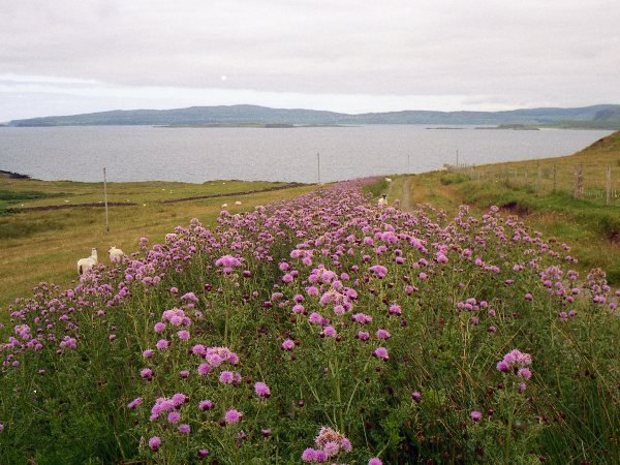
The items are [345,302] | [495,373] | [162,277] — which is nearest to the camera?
[345,302]

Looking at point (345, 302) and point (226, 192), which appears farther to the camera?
point (226, 192)

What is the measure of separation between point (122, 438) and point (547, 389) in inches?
168

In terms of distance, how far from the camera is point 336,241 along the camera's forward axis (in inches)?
319

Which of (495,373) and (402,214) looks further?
(402,214)

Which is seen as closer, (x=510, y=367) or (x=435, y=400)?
(x=510, y=367)

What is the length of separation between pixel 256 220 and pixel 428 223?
3.82m

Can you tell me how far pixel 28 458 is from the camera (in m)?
4.73

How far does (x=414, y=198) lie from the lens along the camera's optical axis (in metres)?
33.2

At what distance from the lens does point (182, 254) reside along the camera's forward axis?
29.8 feet

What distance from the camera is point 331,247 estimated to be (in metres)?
7.94

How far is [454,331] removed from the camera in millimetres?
4992

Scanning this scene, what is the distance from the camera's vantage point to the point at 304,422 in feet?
12.8

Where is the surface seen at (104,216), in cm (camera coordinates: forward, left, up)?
(4888, 2062, 161)

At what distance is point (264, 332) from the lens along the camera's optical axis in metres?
7.26

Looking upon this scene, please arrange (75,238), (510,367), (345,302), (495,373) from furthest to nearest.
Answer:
(75,238) > (495,373) > (345,302) > (510,367)

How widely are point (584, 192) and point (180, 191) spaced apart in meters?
63.7

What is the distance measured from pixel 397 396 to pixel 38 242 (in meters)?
39.3

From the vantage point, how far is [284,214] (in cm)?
1193

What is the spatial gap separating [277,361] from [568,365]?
10.6ft

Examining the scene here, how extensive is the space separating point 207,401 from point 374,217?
5740 mm

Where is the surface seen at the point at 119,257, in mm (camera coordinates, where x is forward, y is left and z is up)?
(9445, 3703, -492)

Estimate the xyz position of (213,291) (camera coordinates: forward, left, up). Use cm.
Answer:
(717, 142, -88)
